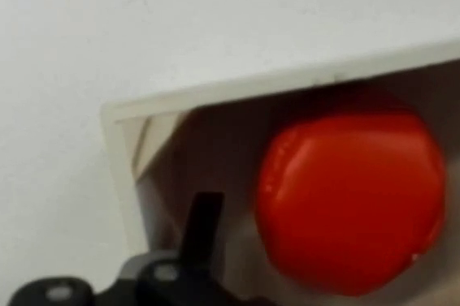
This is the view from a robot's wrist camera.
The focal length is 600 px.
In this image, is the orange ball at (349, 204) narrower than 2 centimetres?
no
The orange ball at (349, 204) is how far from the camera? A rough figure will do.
6 inches
